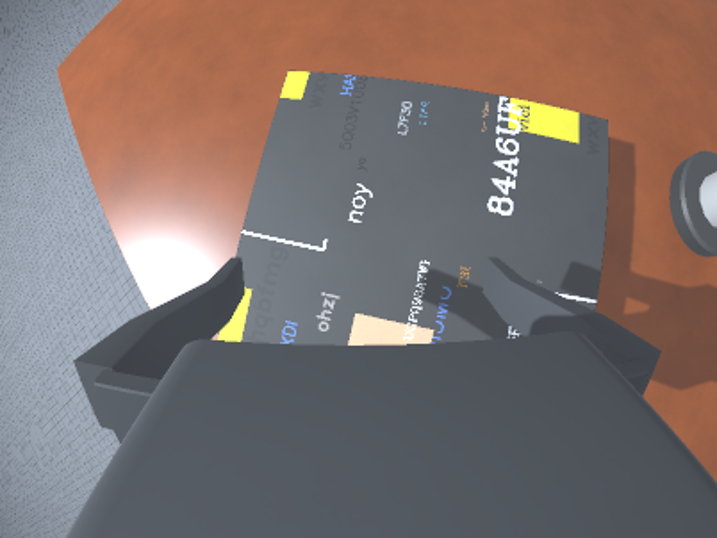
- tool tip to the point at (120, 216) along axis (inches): 7.1
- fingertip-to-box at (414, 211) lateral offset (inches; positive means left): -1.3
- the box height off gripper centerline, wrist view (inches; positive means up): +0.4
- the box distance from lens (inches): 8.8
